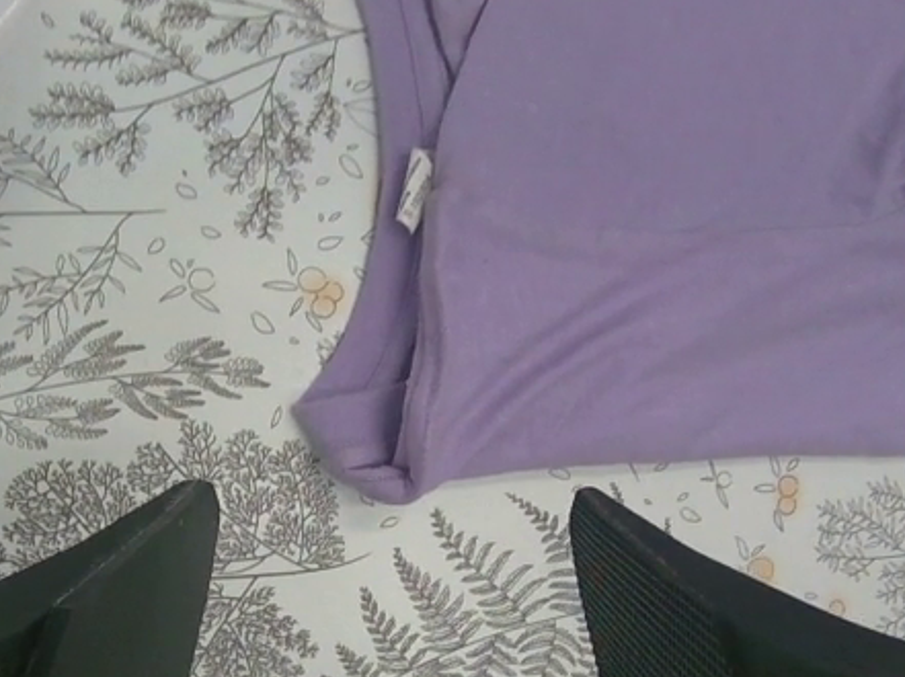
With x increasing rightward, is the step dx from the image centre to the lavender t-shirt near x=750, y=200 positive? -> Yes.
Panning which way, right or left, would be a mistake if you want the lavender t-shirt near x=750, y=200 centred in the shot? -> Left.
